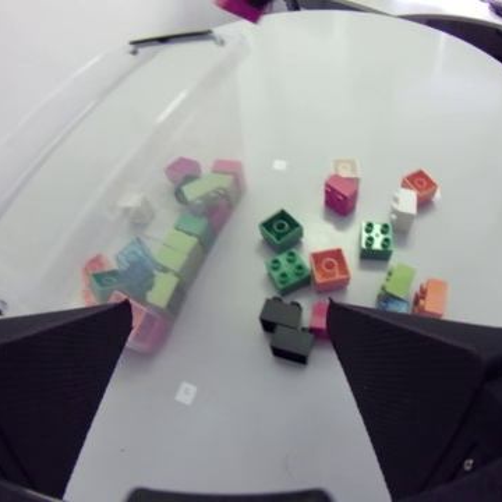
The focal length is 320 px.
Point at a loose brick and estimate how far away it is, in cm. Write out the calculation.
Location: (332, 265)
Edges: (325, 250), (333, 290)
Size in pixels = sqrt((333 - 325)^2 + (290 - 250)^2) = 41 px
True size ≈ 3.7 cm
Distance = focal length * true size / size in pixels = 320 * 3.7 / 41 = 28.9 cm
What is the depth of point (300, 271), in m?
0.271
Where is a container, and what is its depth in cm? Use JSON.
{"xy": [60, 181], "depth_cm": 29.7}
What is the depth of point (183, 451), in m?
0.215
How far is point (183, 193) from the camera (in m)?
0.244
